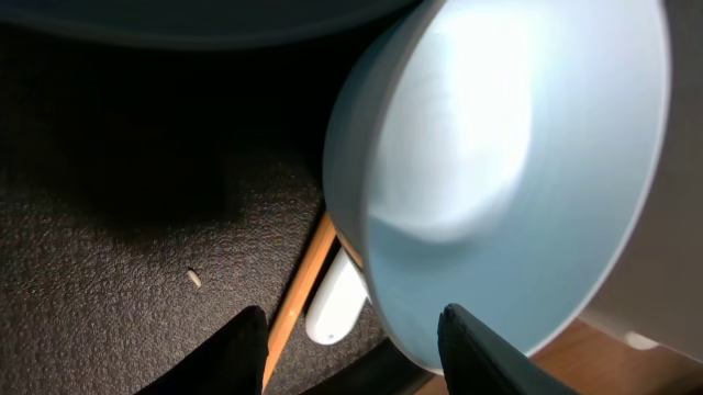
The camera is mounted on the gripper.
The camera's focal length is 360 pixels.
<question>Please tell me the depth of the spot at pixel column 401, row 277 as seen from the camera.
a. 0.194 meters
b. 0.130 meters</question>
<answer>b</answer>
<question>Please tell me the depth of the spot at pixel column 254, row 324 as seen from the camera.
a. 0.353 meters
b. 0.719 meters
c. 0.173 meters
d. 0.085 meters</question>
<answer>d</answer>
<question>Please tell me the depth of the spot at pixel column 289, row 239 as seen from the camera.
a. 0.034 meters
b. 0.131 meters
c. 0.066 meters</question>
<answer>b</answer>
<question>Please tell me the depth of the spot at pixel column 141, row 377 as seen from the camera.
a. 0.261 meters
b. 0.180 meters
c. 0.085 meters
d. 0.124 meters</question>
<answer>d</answer>
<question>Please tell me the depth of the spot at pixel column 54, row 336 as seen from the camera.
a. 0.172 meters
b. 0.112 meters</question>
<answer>b</answer>
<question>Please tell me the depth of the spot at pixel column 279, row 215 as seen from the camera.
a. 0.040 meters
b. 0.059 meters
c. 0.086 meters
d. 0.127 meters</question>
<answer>d</answer>
